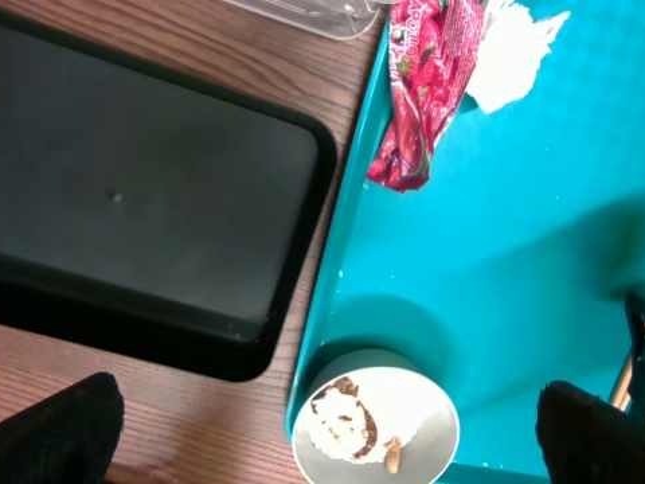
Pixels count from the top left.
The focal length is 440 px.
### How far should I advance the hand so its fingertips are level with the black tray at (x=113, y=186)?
21.0 centimetres

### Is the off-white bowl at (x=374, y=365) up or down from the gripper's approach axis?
Down

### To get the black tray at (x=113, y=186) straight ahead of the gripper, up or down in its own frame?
Down

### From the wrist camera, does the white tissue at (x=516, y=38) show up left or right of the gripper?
Right

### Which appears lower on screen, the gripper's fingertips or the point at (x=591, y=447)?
The point at (x=591, y=447)

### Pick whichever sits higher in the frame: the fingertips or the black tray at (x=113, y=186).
The black tray at (x=113, y=186)

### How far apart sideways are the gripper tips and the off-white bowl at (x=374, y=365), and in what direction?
Right by 3.0 centimetres

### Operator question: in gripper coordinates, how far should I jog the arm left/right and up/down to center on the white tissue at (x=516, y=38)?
Right by 10.7 centimetres / up by 6.8 centimetres

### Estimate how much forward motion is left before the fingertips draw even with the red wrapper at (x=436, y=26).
21.3 centimetres

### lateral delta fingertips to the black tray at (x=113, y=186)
Left by 14.8 centimetres

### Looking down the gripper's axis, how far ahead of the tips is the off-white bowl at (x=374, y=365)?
17.0 centimetres

